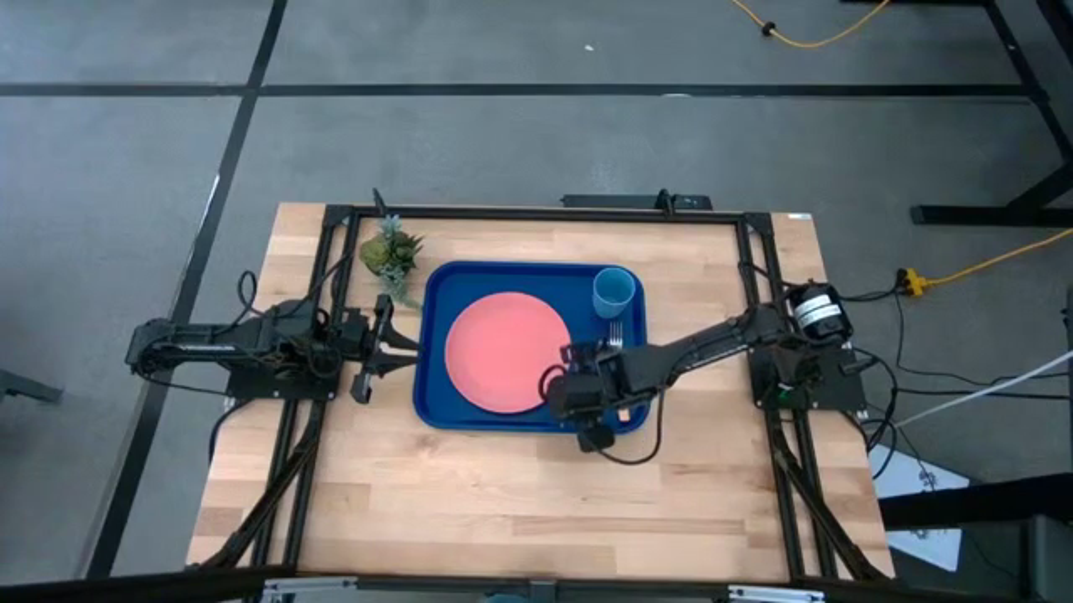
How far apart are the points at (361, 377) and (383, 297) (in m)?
0.144
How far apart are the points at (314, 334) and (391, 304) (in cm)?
14.9
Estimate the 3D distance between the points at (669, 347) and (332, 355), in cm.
53.2
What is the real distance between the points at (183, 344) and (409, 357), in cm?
36.5
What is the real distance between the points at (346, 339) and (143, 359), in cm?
37.4
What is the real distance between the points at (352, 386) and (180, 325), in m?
0.319
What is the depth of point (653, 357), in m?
0.745
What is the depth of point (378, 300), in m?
0.897
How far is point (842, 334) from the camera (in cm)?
67.9
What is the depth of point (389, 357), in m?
0.867
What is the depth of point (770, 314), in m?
0.675
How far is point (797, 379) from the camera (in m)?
0.899
